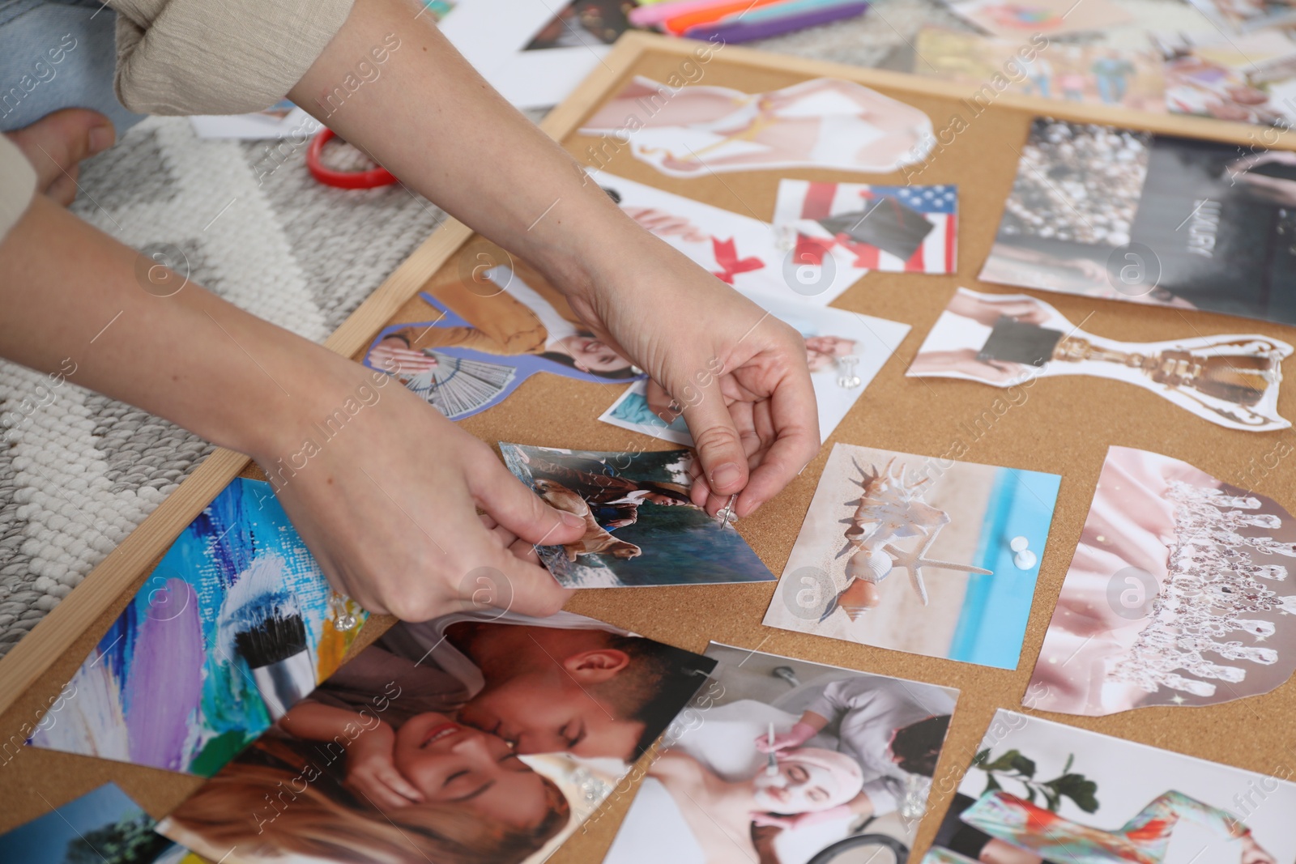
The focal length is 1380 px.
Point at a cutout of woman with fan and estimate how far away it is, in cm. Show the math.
Pixel: (489, 339)
Opposite edges: (369, 347), (628, 360)
Size in pixels = √((628 − 369)² + (360 − 347)²) = 259 px
Actual size ≈ 11.4 cm
Distance = focal length × actual size / size in pixels = 1380 × 11.4 / 259 = 60.7 cm
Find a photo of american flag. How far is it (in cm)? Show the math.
Pixel: (870, 224)
Opposite edges: (774, 214), (957, 233)
Size in pixels = √((957 − 774)² + (233 − 214)²) = 184 px
Actual size ≈ 8.6 cm
Distance = focal length × actual size / size in pixels = 1380 × 8.6 / 184 = 64.5 cm
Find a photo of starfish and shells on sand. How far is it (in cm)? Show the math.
Pixel: (933, 553)
Opposite edges: (786, 566), (1042, 546)
Size in pixels = √((1042 − 786)² + (566 − 546)²) = 257 px
Actual size ≈ 9.5 cm
Distance = focal length × actual size / size in pixels = 1380 × 9.5 / 257 = 51.0 cm
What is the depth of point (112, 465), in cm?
57.8
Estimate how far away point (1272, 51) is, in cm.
77.3
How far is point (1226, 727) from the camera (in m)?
0.46
